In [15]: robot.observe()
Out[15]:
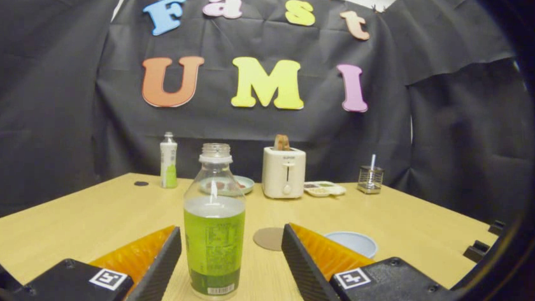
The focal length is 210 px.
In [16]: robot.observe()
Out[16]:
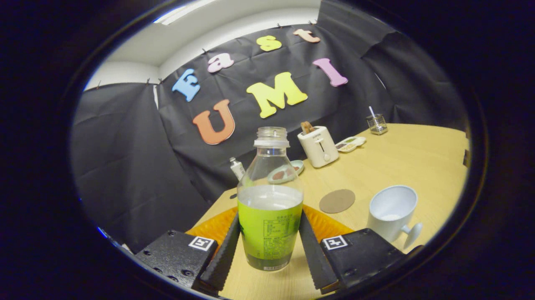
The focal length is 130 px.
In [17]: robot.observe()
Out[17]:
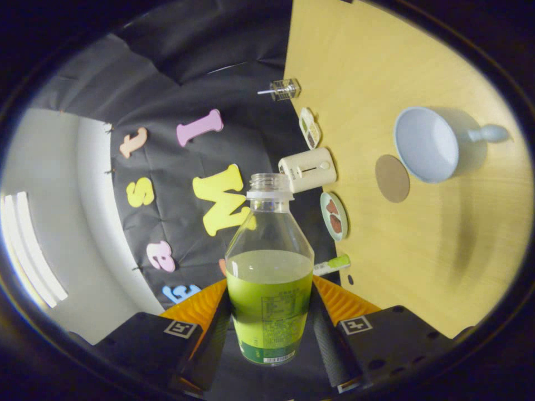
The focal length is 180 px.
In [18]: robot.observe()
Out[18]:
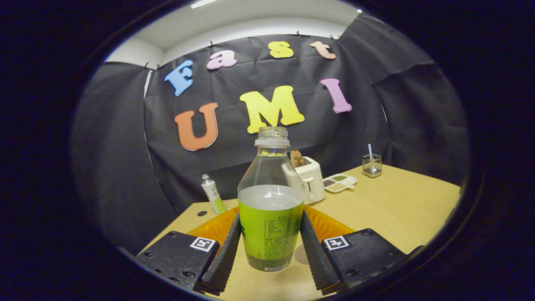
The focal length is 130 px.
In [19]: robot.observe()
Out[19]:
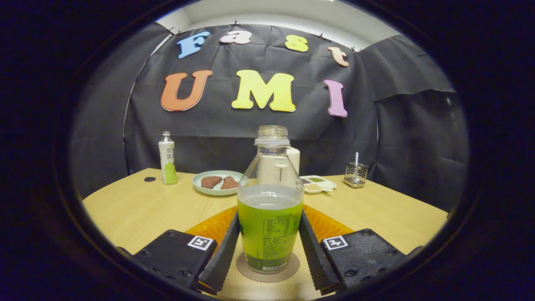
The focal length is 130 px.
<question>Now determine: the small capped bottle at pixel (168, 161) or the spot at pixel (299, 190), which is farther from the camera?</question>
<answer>The small capped bottle at pixel (168, 161)</answer>
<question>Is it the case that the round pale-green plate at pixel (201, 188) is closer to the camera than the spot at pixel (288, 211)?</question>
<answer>No</answer>
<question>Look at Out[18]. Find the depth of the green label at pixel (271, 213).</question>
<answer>9.0cm</answer>
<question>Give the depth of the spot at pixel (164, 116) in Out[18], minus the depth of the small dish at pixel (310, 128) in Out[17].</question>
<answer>8.7cm</answer>
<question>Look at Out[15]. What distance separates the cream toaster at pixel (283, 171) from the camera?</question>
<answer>61.3cm</answer>
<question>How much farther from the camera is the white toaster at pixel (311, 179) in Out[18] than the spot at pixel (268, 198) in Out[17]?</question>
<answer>32.0cm</answer>
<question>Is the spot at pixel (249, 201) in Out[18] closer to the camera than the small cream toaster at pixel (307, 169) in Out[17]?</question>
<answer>Yes</answer>
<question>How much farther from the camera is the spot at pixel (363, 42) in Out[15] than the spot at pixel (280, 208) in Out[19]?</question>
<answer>88.9cm</answer>
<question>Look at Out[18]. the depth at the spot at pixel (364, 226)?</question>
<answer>22.9cm</answer>
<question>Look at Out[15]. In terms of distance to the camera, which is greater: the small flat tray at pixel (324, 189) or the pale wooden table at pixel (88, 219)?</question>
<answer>The small flat tray</answer>
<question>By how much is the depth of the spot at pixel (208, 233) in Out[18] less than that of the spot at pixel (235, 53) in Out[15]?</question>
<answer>81.3cm</answer>
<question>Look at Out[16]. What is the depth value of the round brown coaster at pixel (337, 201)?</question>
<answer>29.1cm</answer>
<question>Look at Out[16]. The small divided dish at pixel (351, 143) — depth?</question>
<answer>59.8cm</answer>
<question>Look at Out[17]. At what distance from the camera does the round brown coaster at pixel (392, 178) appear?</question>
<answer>30.1cm</answer>
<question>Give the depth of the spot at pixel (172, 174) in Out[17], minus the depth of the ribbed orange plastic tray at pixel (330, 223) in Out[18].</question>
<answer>80.3cm</answer>
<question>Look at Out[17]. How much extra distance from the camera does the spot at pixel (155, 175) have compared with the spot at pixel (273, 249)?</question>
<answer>80.1cm</answer>
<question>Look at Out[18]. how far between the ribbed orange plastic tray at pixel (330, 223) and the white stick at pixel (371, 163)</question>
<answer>58.0cm</answer>
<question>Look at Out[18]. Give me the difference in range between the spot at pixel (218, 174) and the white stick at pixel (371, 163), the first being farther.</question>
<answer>22.4cm</answer>
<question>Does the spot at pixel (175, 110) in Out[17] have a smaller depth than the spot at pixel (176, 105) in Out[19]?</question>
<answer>No</answer>
